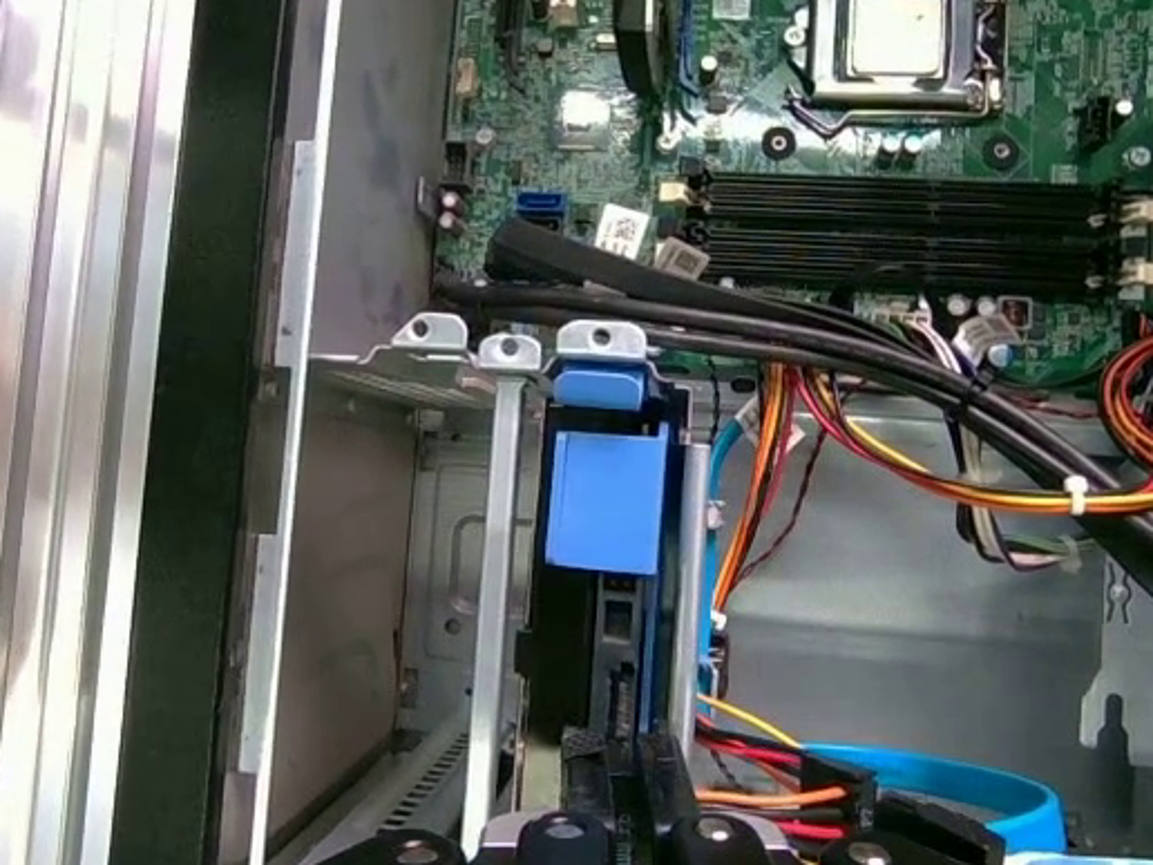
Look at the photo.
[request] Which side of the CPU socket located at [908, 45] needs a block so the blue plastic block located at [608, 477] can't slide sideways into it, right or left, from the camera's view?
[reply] left
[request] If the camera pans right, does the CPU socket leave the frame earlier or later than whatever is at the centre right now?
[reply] later
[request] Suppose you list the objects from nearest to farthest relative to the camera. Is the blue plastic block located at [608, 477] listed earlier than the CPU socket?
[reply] yes
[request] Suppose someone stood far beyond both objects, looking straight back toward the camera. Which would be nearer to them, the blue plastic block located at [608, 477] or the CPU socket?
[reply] the CPU socket
